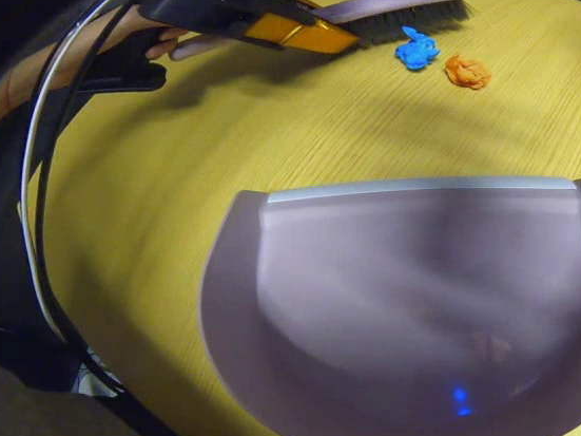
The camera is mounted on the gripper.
what depth is the spot at (393,267) at
[A] 23 cm
[B] 16 cm
[C] 8 cm
[D] 11 cm
B
what depth is the dustpan at (425,295) at
[A] 26 cm
[B] 15 cm
B
what depth is the spot at (432,152) at
[A] 22 cm
[B] 15 cm
[C] 10 cm
[D] 33 cm
A
what depth is the spot at (383,115) at
[A] 37 cm
[B] 25 cm
[C] 17 cm
[D] 11 cm
B
what depth is the spot at (462,235) at
[A] 8 cm
[B] 4 cm
[C] 15 cm
C
what depth is the spot at (540,152) at
[A] 72 cm
[B] 139 cm
[C] 19 cm
[D] 37 cm
C
